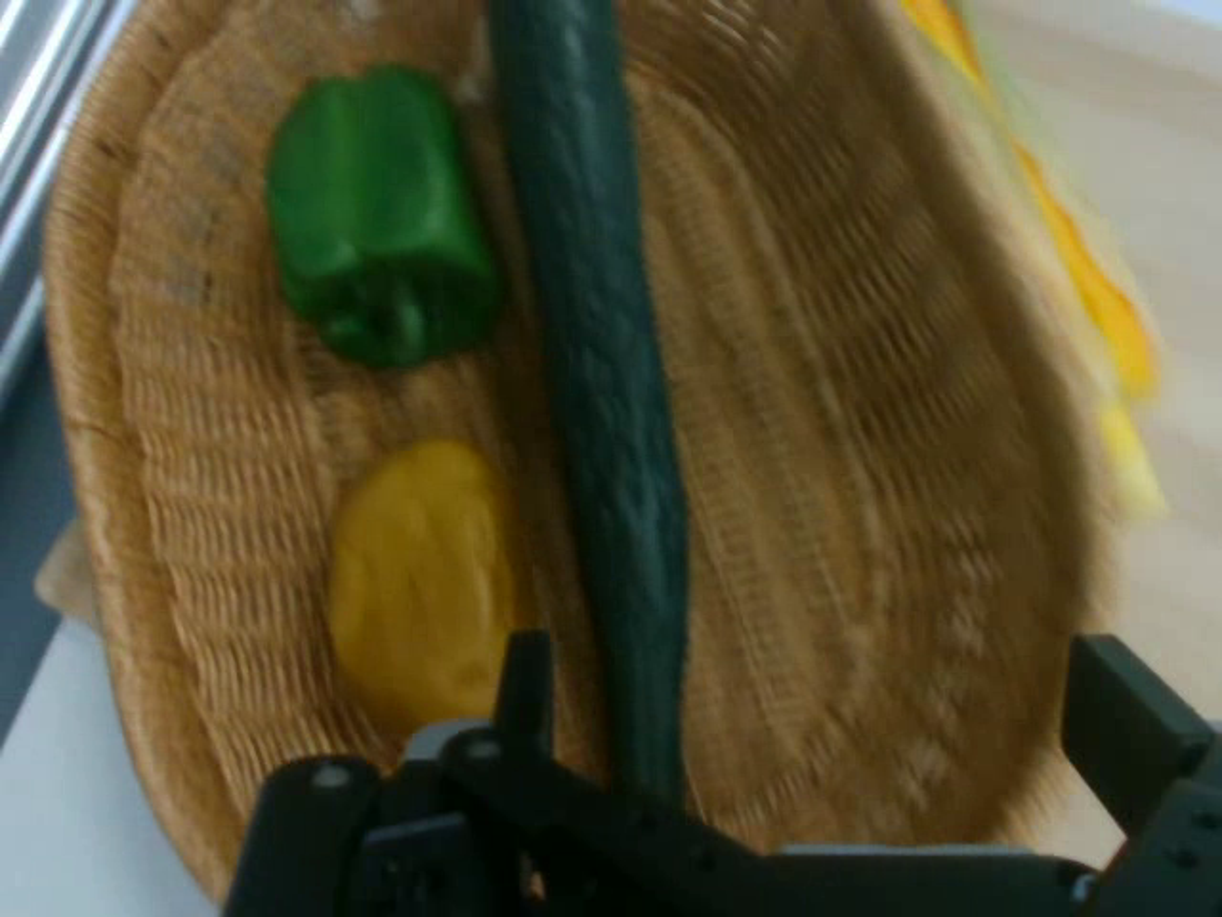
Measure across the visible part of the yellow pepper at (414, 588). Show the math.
Real span ≈ 5.3 cm
Edges: (328, 600), (516, 575)
Apparent span = sqrt((516 - 328)^2 + (600 - 575)^2) = 190 px
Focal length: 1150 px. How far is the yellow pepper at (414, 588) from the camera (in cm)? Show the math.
Depth = focal length * real span / apparent span = 1150 * 5.3 / 190 = 32.1 cm
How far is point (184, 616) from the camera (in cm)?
32.8
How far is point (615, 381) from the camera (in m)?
0.324
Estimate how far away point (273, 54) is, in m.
0.399
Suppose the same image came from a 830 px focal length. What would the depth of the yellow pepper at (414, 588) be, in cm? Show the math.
Depth = focal length * real span / apparent span = 830 * 5.3 / 190 = 23.2 cm
